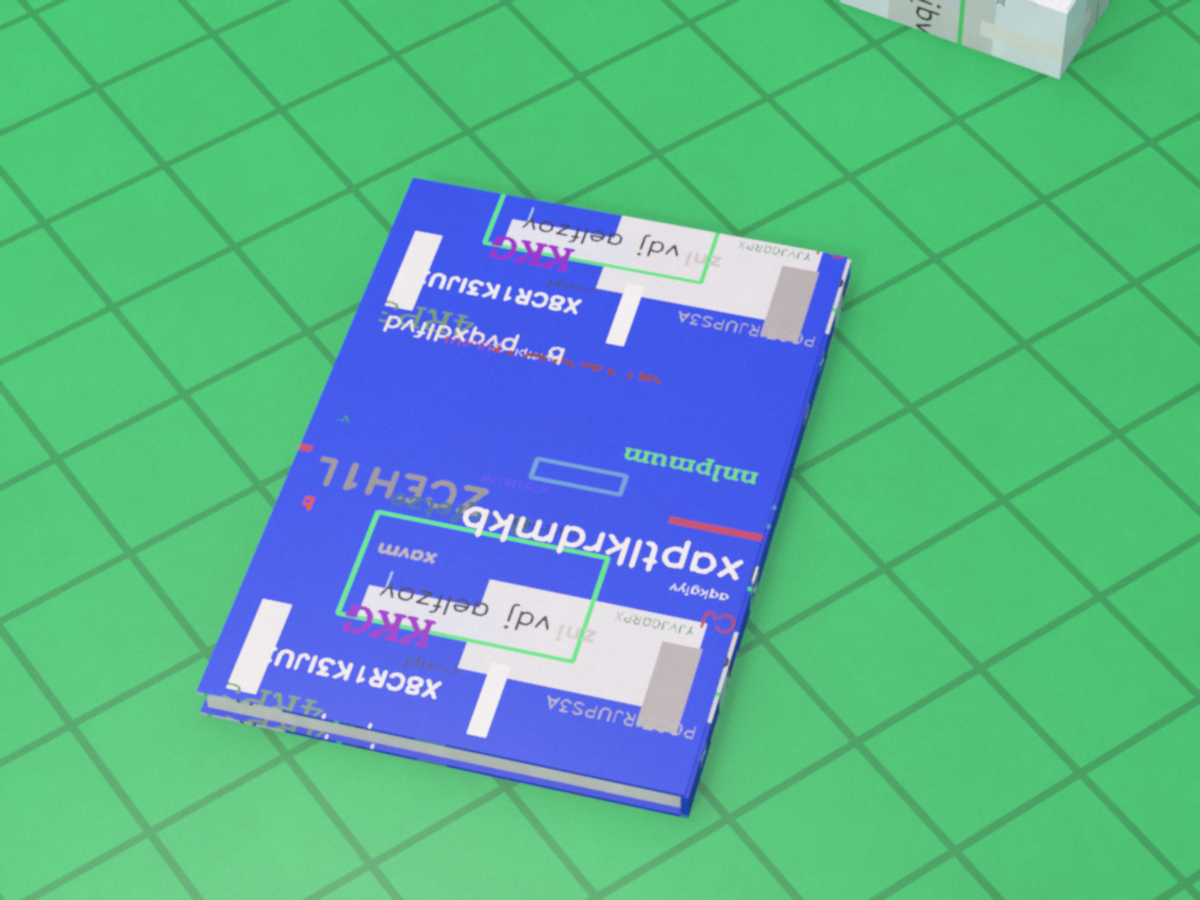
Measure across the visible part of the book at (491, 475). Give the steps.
True size: about 13.0 cm
Edges: (310, 421), (766, 558)
Size in pixels = sqrt((766 - 310)^2 + (558 - 421)^2) = 476 px
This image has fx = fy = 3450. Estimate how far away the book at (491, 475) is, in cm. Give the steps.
Depth = focal length * true size / size in pixels = 3450 * 13.0 / 476 = 94.2 cm
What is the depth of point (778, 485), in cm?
91.4
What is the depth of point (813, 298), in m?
0.956
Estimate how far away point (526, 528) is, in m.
0.906
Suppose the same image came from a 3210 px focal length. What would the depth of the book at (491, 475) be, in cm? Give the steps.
Depth = focal length * true size / size in pixels = 3210 * 13.0 / 476 = 87.7 cm
